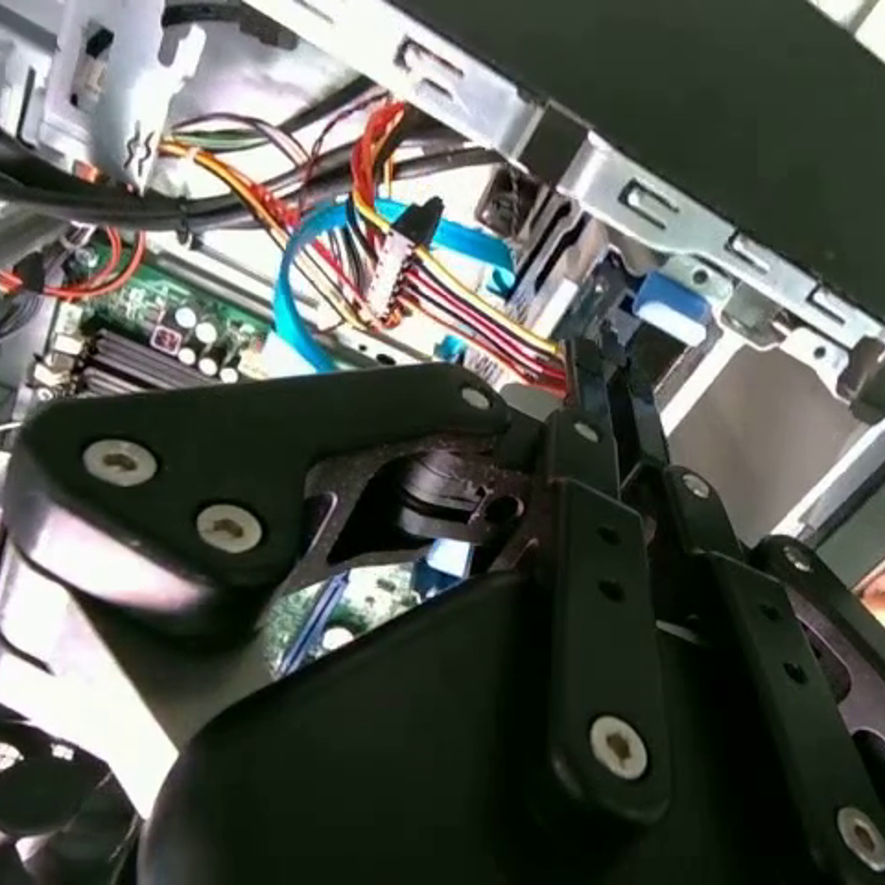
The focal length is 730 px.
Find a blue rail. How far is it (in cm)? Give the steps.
Pixel: (668, 303)
Opposite edges: (632, 285), (706, 326)
Size in the image = sqrt((706 - 632)**2 + (326 - 285)**2) = 85 px
True size ~ 1.9 cm
Depth = focal length * true size / size in the image = 730 * 1.9 / 85 = 16.3 cm
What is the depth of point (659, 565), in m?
0.115
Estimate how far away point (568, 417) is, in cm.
12.8
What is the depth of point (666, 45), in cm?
12.3
